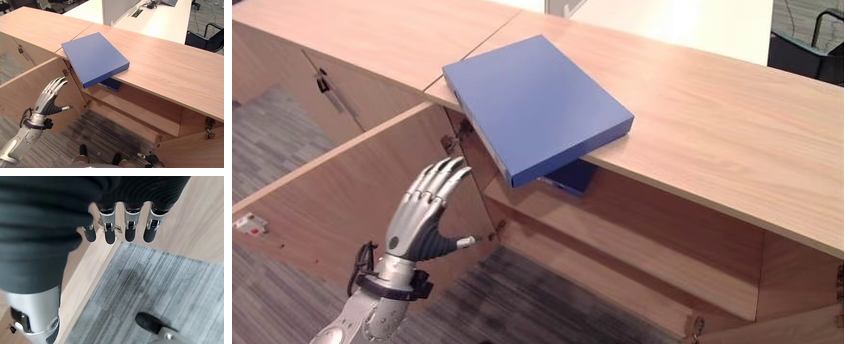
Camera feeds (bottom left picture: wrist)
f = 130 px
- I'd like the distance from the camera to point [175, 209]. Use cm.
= 34.3
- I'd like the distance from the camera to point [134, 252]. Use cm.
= 66.8
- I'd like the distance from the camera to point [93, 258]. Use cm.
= 62.6
